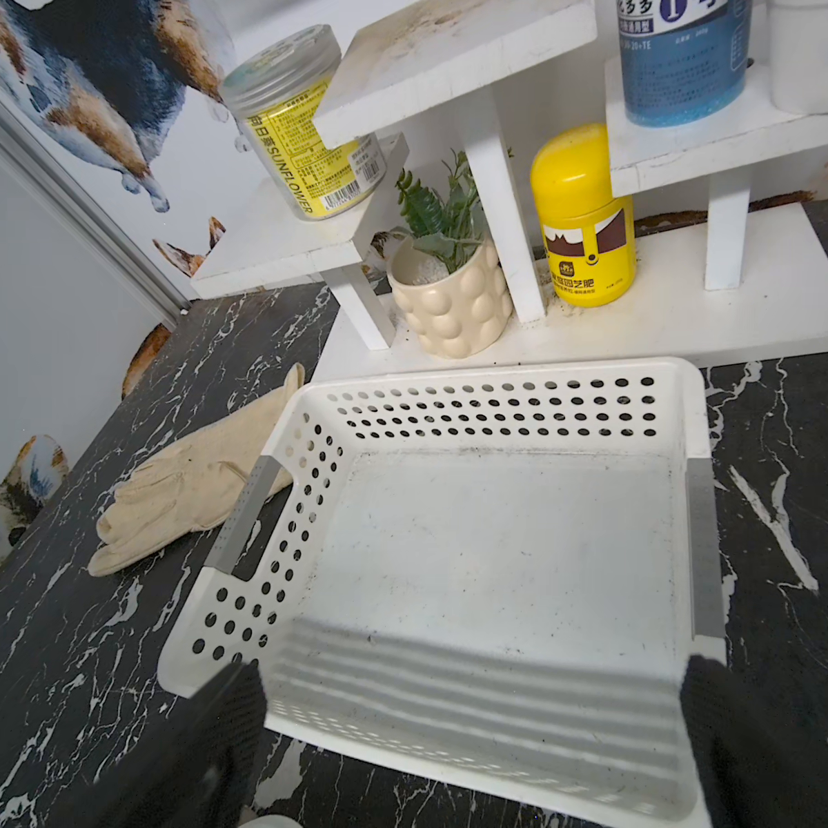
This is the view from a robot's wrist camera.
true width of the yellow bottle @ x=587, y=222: 68 mm
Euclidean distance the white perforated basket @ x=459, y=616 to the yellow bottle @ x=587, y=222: 278 mm
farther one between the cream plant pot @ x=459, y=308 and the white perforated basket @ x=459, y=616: the cream plant pot
